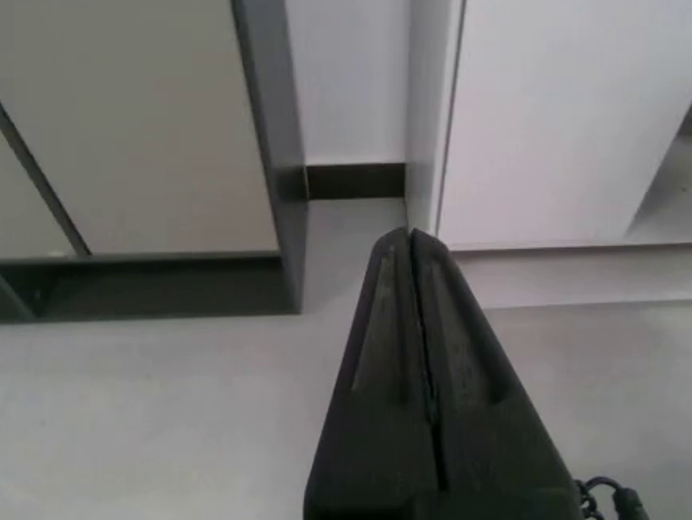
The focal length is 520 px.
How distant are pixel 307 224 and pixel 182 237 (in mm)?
276

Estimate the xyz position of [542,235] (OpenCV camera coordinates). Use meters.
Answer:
(0.233, -0.029, 0.603)

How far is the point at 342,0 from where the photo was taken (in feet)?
2.170

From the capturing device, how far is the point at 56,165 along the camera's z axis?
529 millimetres

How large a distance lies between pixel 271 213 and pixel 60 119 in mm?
217

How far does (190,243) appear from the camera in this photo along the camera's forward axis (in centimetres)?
61.0

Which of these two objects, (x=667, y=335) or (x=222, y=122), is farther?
(x=667, y=335)

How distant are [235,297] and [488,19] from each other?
473 millimetres

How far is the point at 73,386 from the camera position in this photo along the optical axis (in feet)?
2.179

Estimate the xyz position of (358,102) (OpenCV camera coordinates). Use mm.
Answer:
(19, -231, 764)

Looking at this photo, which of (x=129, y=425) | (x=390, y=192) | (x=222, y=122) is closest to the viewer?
(x=222, y=122)

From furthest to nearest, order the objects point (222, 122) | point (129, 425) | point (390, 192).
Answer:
point (390, 192) > point (129, 425) > point (222, 122)

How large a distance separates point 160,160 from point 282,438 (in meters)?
0.339

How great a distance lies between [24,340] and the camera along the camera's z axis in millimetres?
709

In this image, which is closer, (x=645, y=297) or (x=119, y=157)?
(x=119, y=157)

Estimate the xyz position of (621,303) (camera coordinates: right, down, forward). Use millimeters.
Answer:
(393, 62, 718)

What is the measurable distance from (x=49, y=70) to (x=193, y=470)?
1.419 feet

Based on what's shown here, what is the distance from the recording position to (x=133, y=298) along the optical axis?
2.381 ft

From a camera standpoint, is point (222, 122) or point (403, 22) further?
point (403, 22)

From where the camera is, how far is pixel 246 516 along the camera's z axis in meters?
0.557

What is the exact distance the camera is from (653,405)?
2.025 feet

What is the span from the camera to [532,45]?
441 millimetres

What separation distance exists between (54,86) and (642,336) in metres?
0.740
